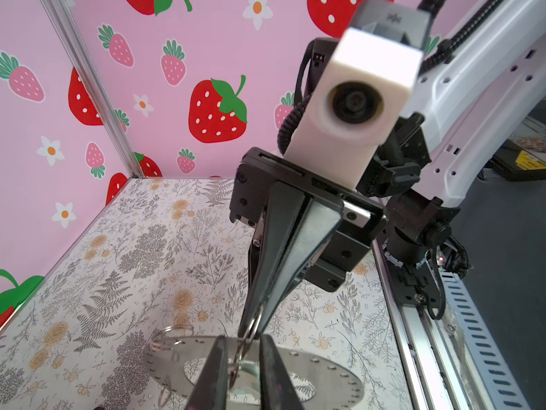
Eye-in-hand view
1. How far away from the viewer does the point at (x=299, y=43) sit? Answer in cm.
54.0 cm
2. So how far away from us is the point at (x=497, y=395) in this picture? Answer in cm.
32.6 cm
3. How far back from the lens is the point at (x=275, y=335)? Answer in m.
0.376 m
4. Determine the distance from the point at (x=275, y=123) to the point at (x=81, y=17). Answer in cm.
53.5 cm
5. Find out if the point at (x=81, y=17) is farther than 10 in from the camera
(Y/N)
Y
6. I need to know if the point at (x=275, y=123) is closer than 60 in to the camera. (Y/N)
Y
